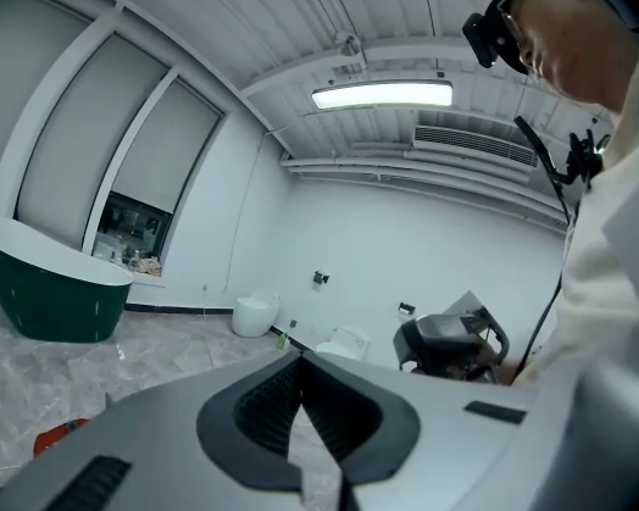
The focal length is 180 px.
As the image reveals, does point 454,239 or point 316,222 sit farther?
point 316,222

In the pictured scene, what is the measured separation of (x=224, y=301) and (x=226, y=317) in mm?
234

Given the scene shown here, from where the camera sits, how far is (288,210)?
293.3 cm

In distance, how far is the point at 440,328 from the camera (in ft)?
0.45

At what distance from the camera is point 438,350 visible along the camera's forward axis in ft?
0.41

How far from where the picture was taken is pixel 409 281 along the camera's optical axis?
6.734 feet

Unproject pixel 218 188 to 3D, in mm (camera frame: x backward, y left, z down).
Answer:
(-1977, 1198, -830)

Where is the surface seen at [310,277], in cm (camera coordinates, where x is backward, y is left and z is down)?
(-251.0, 12.2, 30.0)

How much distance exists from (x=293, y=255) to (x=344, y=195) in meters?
1.14

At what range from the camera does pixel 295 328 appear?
239.1 centimetres

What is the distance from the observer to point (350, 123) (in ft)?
6.53

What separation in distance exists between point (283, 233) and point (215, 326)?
167.3cm

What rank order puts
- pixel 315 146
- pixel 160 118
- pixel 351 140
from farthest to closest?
pixel 315 146 > pixel 351 140 > pixel 160 118

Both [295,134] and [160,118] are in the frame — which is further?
[295,134]

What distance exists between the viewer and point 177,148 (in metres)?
1.53

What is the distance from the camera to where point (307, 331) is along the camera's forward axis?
7.634 feet

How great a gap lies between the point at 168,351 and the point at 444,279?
9.252 feet
